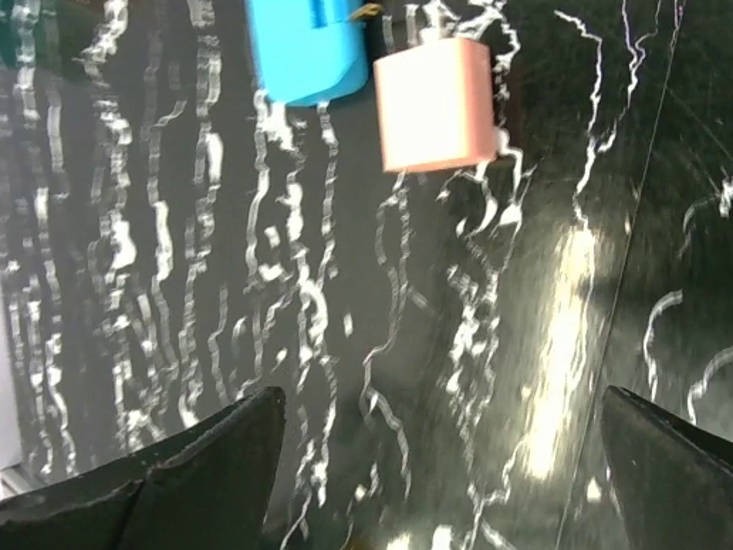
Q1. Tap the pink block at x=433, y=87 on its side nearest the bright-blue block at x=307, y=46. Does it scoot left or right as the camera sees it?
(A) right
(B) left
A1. A

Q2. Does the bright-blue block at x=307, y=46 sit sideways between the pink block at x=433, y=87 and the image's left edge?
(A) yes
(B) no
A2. A

